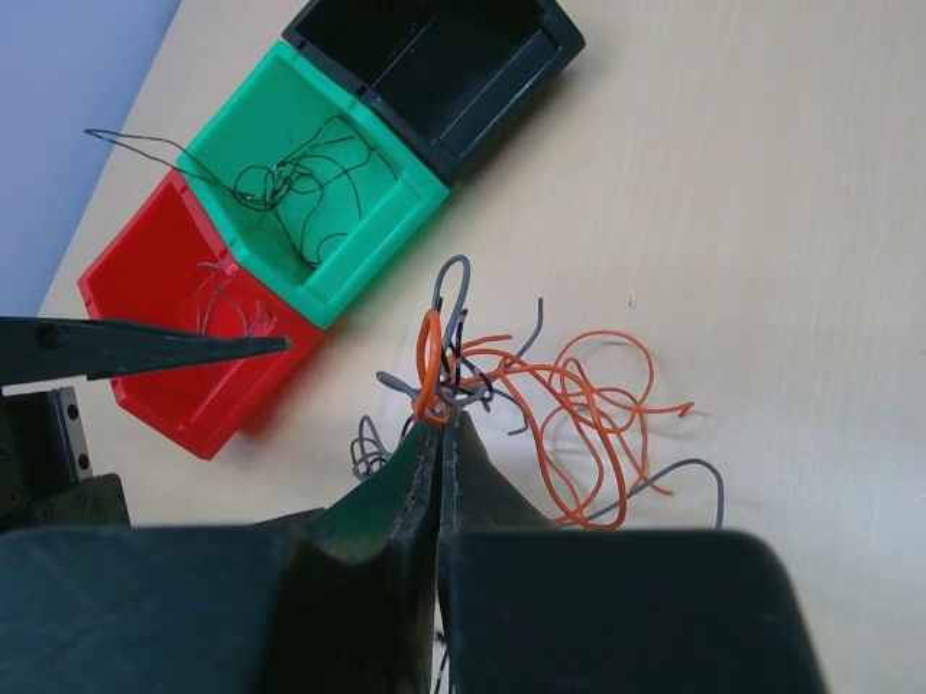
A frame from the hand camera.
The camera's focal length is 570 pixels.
Input: The green plastic bin at (313, 194) width? [metres]
Output: 0.118
Input: What's the z-distance of the green plastic bin at (313, 194) from the camera? [metres]
Output: 0.454
